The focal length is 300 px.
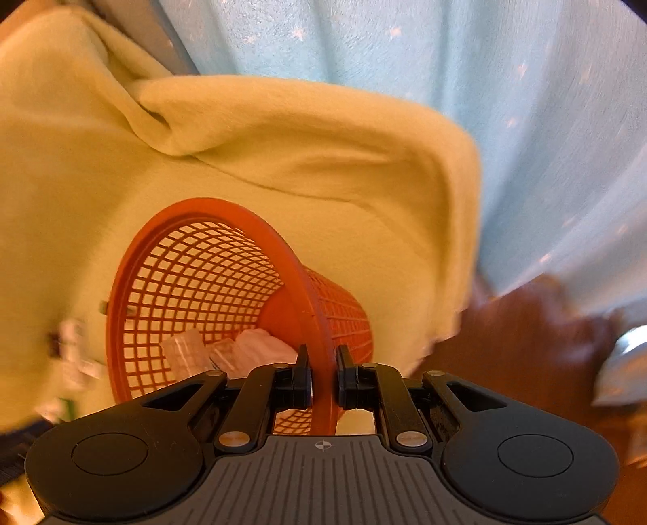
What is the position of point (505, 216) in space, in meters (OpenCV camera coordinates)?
(0.346, -0.121, 0.486)

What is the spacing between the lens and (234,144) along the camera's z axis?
0.395 m

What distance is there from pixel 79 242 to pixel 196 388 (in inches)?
21.27

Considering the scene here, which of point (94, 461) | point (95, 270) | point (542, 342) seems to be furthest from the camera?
point (542, 342)

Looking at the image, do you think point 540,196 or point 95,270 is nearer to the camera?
point 540,196

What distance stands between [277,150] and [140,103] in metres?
0.285

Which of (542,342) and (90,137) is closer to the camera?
(90,137)

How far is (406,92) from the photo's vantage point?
1.150 feet

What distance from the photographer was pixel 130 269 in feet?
0.595

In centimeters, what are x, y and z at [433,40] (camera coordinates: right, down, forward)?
(14.1, -30.7, 27.3)

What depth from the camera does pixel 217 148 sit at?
1.391 feet

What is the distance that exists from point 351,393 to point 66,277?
57.7 cm

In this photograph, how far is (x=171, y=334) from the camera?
0.223 m

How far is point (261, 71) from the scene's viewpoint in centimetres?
39.1

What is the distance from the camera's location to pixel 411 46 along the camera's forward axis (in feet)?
0.921

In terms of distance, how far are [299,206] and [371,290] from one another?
161mm

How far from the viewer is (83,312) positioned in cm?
41.2

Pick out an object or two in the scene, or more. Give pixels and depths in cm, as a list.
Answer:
- brown floor (526, 343): 67.9 cm
- pale blue curtain (404, 49): 28.6 cm
